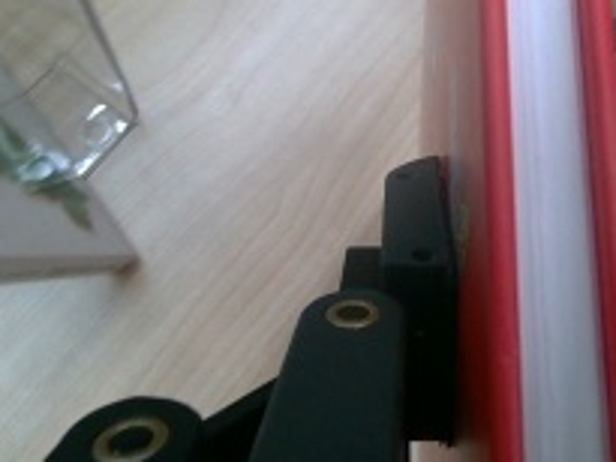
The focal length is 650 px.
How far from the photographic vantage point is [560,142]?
6.5 cm

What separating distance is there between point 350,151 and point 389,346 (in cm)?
27.3

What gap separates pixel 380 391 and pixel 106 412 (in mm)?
27

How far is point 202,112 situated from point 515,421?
0.294 metres

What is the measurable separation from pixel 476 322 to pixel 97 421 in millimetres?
39

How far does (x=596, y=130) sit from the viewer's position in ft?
0.209

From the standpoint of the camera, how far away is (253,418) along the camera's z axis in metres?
0.075

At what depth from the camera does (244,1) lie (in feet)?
1.127

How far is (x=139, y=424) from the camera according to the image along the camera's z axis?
0.066 m

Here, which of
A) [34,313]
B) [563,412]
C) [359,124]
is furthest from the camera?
[359,124]

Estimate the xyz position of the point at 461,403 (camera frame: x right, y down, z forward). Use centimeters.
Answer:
(1.9, 2.1, 7.9)

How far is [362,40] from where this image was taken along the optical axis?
0.347m

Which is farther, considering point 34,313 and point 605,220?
point 34,313

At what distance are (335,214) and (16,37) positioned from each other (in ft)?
0.566

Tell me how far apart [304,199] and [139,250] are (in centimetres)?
8.1

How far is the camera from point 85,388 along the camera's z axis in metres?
0.311

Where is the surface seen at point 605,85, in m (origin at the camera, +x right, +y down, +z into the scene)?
(0.031, -0.015, 0.064)

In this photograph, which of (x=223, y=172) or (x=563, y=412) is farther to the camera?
(x=223, y=172)

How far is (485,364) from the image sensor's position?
0.065 metres

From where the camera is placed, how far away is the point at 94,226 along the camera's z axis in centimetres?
28.7

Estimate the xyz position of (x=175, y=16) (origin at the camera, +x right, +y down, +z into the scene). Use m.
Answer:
(-0.065, -0.109, 0.339)

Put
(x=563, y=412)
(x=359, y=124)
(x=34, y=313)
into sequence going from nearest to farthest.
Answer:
(x=563, y=412) → (x=34, y=313) → (x=359, y=124)

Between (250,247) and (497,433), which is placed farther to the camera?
(250,247)
